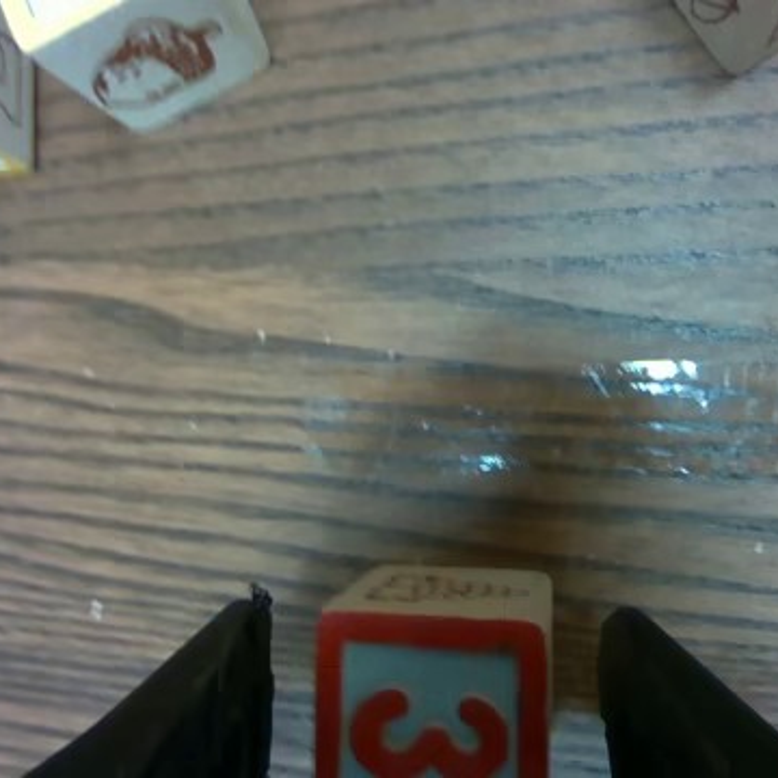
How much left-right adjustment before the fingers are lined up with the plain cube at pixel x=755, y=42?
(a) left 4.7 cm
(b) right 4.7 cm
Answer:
b
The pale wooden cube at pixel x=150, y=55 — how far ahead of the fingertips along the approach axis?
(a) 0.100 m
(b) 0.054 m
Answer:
b
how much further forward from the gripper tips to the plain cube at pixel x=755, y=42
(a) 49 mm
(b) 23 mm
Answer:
a
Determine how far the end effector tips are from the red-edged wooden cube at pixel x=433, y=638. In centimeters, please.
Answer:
1.8 cm
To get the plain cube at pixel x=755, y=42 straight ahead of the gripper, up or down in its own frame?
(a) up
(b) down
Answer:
a
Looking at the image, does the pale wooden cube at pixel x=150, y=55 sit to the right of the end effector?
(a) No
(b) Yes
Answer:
a
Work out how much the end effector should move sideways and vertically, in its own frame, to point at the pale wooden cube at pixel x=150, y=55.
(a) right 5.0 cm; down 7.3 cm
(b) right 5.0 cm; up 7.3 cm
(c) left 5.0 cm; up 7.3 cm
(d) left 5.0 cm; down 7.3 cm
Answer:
c
